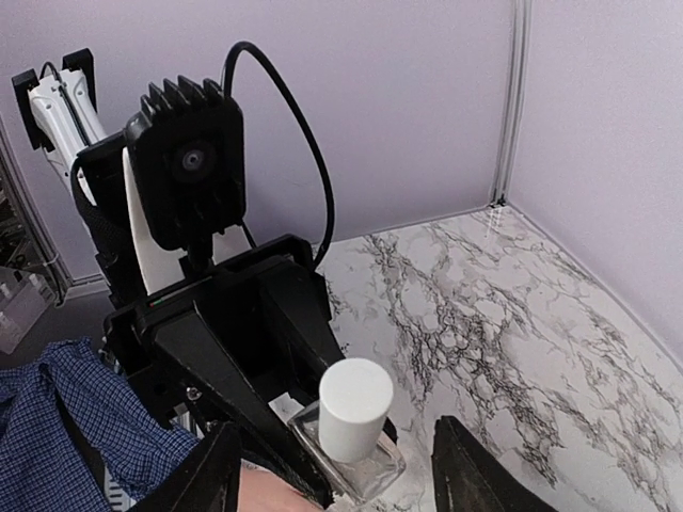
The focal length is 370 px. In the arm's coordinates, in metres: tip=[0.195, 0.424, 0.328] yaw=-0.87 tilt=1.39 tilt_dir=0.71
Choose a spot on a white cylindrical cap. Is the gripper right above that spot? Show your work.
White cylindrical cap: at (356, 388)
Going straight down, the gripper lands at: (336, 438)
Offset right in the image: about 0.006 m
Offset up in the image: about -0.004 m
Image right, in the arm's axes = (cos(yaw), sin(yaw)) = (cos(-0.87), sin(-0.87)) = (0.645, -0.764)
Image up, in the arm's axes = (-sin(yaw), cos(yaw)) = (0.764, 0.645)
Move = offset right * image right + offset up * image up = 0.006 * (0.645, -0.764) + (-0.004) * (0.764, 0.645) = (0.001, -0.007) m
Goal = tip + move = (0.195, 0.424) + (0.001, -0.007) = (0.196, 0.417) m
Length of the move = sqrt(0.001^2 + (-0.007)^2) = 0.007 m
Lined up (within 0.02 m)? 0.007 < 0.02, so yes
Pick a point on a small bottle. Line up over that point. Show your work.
Small bottle: at (337, 429)
Going straight down, the gripper lands at: (336, 438)
Offset right in the image: about 0.001 m
Offset up in the image: about -0.010 m (measured in the arm's xy plane; from this camera angle, the point appears above the landing spot)
Image right, in the arm's axes = (cos(yaw), sin(yaw)) = (cos(-0.87), sin(-0.87)) = (0.645, -0.764)
Image up, in the arm's axes = (-sin(yaw), cos(yaw)) = (0.764, 0.645)
Move = offset right * image right + offset up * image up = 0.001 * (0.645, -0.764) + (-0.010) * (0.764, 0.645) = (-0.007, -0.007) m
Goal = tip + move = (0.195, 0.424) + (-0.007, -0.007) = (0.188, 0.417) m
Length of the move = sqrt((-0.007)^2 + (-0.007)^2) = 0.010 m
Lined up before moving (within 0.02 m)? 0.010 < 0.02, so yes
